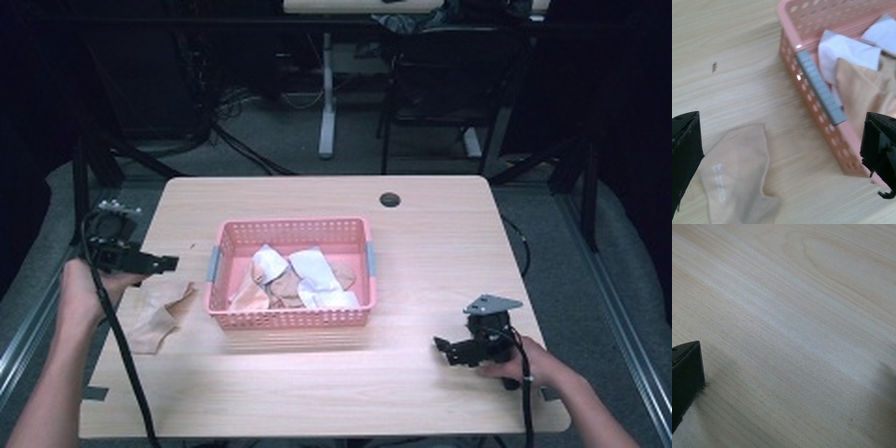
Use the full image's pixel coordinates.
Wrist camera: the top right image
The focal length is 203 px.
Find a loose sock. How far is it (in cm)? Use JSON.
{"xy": [736, 177], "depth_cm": 24.2}
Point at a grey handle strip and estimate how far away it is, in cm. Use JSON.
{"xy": [820, 88], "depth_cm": 18.8}
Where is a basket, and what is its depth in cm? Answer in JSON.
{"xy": [809, 100], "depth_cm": 25.3}
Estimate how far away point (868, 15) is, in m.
0.31
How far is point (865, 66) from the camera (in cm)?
26.9
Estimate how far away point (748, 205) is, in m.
0.23
